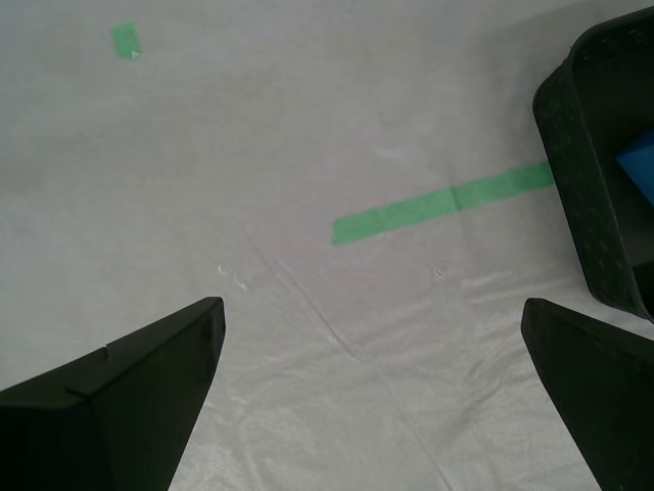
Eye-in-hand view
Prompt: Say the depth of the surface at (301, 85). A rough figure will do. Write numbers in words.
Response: Two hundred ninety-six millimetres

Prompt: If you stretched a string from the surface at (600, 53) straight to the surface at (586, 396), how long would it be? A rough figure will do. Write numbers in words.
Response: Two hundred eighty-four millimetres

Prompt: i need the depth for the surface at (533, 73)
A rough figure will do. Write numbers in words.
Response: Two hundred ninety-one millimetres

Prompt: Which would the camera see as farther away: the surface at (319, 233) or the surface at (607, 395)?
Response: The surface at (319, 233)

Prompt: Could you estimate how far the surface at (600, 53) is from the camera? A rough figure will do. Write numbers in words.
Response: Two hundred seventy-two millimetres

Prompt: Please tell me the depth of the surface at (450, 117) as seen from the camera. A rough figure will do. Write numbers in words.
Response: Two hundred ninety-three millimetres

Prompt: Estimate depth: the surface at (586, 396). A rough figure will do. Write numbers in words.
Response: Eighty-two millimetres

